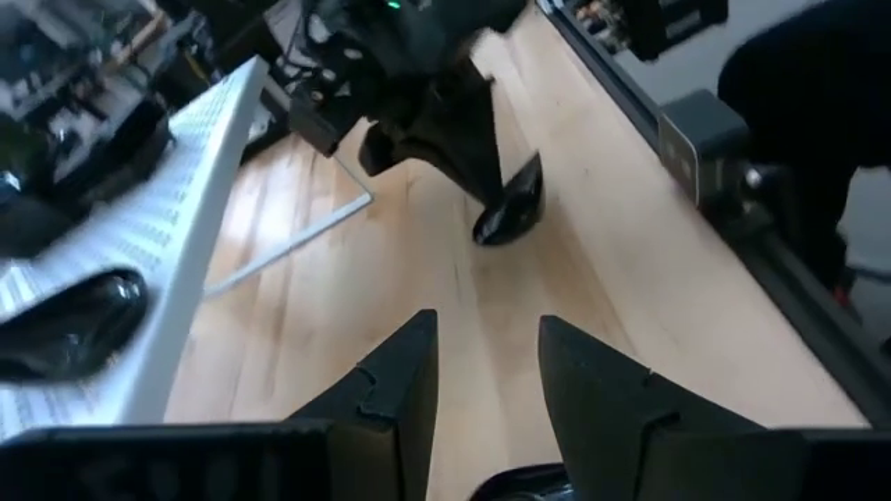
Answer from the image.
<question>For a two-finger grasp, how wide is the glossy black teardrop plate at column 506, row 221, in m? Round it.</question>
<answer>Maybe 0.03 meters.</answer>
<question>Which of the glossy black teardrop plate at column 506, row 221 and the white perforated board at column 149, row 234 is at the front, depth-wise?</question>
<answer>The white perforated board is closer.</answer>
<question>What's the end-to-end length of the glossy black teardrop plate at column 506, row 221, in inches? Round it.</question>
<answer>around 2 inches</answer>
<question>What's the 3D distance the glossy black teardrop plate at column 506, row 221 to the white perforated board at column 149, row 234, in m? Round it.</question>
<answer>That's roughly 0.20 meters.</answer>
